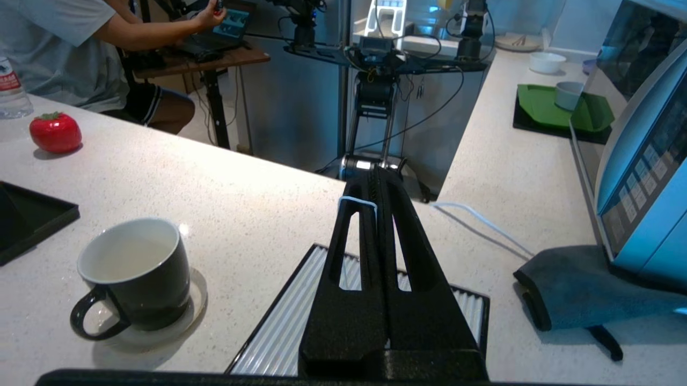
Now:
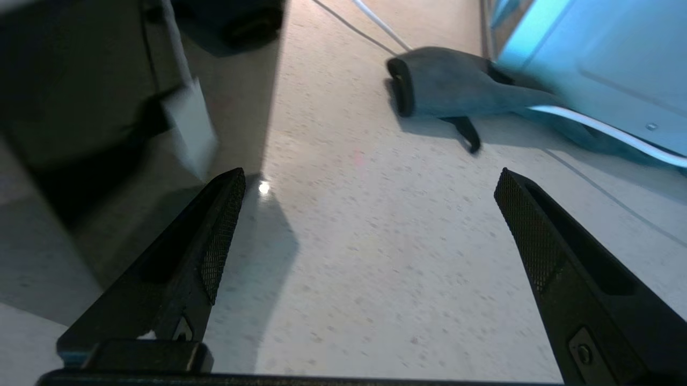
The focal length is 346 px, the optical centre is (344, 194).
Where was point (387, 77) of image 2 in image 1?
[515, 282]
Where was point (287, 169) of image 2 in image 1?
out of view
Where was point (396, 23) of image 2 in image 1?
[508, 216]
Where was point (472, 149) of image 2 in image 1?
[614, 357]
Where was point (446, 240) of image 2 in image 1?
out of view
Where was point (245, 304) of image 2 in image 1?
out of view
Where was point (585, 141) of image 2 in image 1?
out of view
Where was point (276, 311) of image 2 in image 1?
out of view
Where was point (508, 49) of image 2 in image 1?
[624, 250]
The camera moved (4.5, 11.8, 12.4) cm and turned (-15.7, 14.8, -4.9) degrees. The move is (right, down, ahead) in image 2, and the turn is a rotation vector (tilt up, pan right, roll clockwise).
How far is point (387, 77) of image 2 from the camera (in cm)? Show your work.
In image 1: (515, 282)
Lens distortion: small
Without the rotation = (515, 282) rotated by (15.7, -14.8, 4.9) degrees = (407, 191)
Parallax in y = 191 - 77 = 114 px
Pixels from centre = 191 - 194 = -3 px
Depth = (focal length * move down - pixels from centre * move ahead) / parallax = (346 * 11.8 - (-3) * 12.4) / 114 = (4082.8 - (-37.2)) / 114 = 4120 / 114 = 36.1 cm
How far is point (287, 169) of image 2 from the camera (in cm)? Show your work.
In image 1: out of view, so can't triangulate
Depth by eye ≈ 25.0 cm
